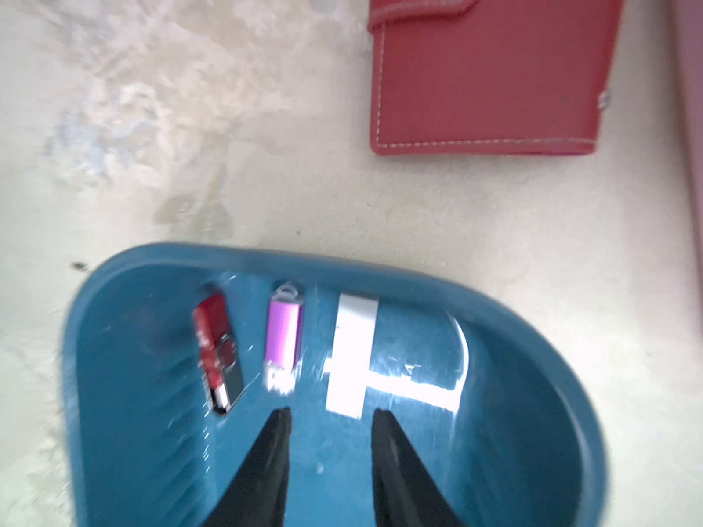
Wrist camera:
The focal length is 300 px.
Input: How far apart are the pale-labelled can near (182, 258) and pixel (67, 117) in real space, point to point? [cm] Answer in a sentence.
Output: I don't see a pale-labelled can.
Input: Less than 6.9 centimeters from the camera: is that where pixel (664, 119) is? (yes/no)
Output: no
Input: Locate a white drive with one point.
Output: (352, 355)
Input: What's the distance to the purple drive from the camera position? [cm] Tell me briefly.
Output: Maybe 14.6 centimeters.
